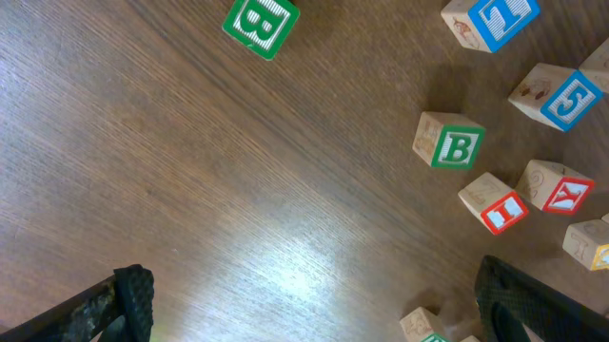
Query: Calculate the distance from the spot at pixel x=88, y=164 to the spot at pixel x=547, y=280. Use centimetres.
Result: 43.3 centimetres
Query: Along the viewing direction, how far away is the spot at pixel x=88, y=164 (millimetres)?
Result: 214 millimetres
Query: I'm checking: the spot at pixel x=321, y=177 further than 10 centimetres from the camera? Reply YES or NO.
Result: YES
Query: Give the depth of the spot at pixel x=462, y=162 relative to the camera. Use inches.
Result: 8.1 inches
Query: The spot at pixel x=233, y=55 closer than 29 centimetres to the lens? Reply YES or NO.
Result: YES
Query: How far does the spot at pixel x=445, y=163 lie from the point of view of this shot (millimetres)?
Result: 205 millimetres
